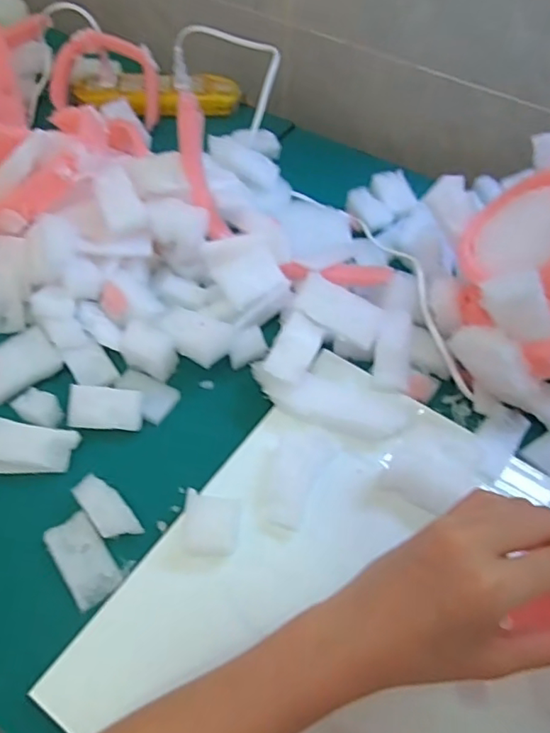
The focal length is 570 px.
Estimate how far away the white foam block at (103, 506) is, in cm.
36.4
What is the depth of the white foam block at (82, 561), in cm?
35.5
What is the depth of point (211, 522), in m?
0.35
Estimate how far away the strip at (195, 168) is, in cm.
46.0
